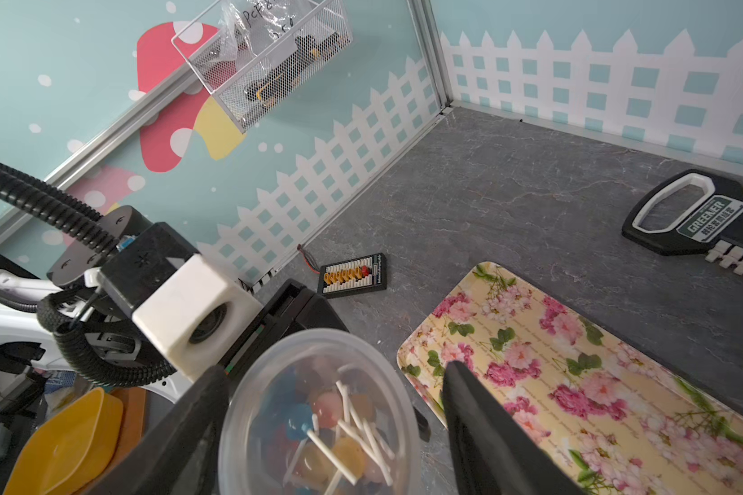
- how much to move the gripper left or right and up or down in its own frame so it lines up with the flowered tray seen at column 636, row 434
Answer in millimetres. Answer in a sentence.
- Move the gripper 311 mm right and 236 mm down.
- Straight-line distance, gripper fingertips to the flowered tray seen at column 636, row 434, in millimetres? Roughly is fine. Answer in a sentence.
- I'd put it at 409 mm.
